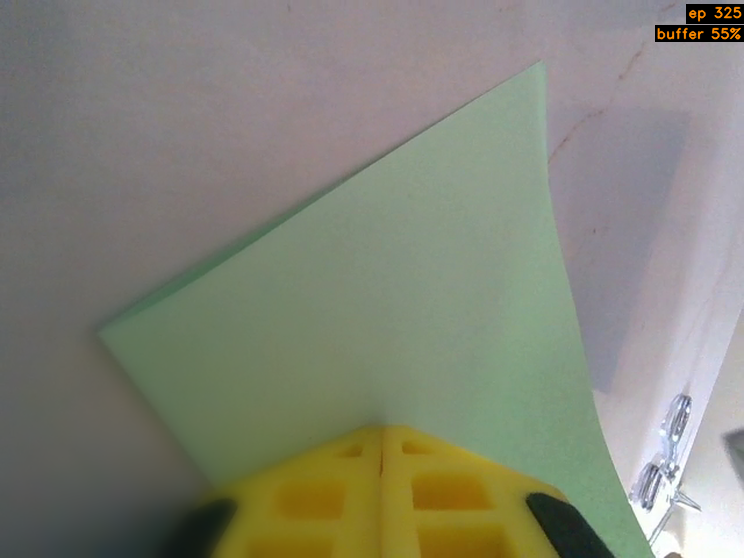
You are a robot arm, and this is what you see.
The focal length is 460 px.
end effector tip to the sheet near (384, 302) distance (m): 0.033
